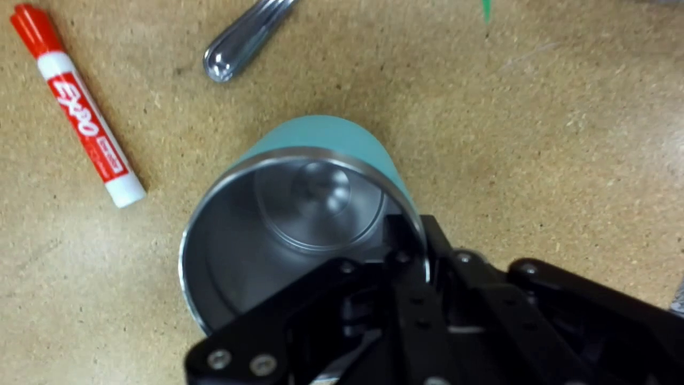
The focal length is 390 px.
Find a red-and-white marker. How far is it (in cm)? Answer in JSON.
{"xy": [29, 19], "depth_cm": 22.0}
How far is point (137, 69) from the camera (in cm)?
25.0
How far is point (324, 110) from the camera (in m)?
0.251
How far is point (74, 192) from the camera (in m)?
0.276
